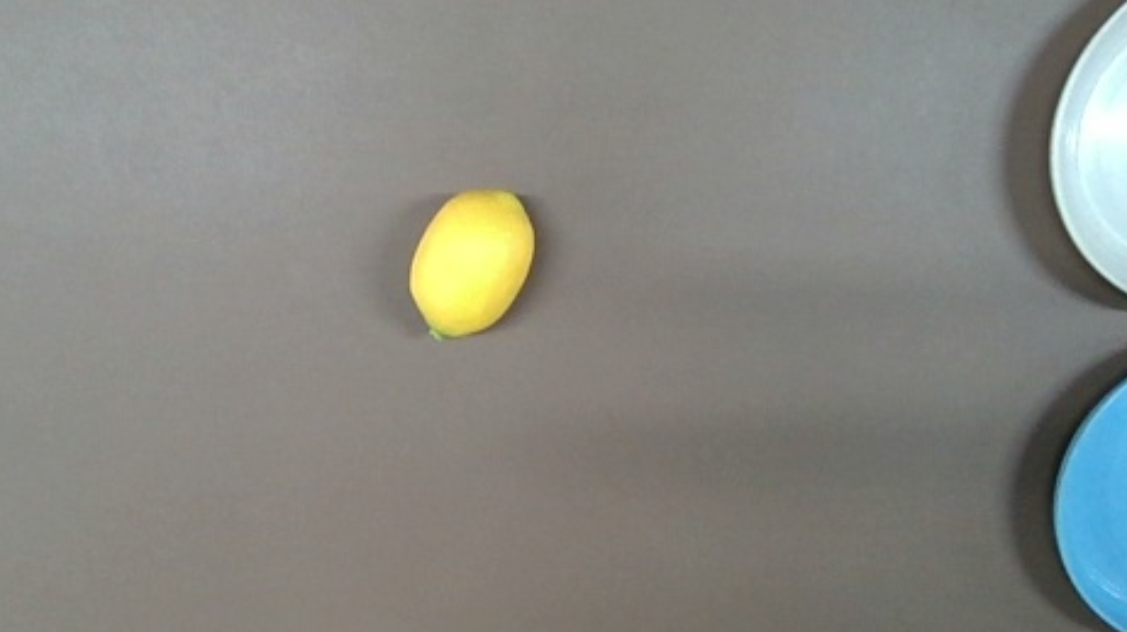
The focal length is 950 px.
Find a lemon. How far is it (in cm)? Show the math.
Location: (479, 240)
Endpoints: (472, 191), (472, 333)
Size in pixels = 333 - 191 = 142 px
Physical size ~ 7.9 cm
Distance = focal length * physical size / size in pixels = 950 * 7.9 / 142 = 52.9 cm
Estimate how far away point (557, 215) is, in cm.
56.4
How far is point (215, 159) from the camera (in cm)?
56.5
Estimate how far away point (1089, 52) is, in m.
0.515
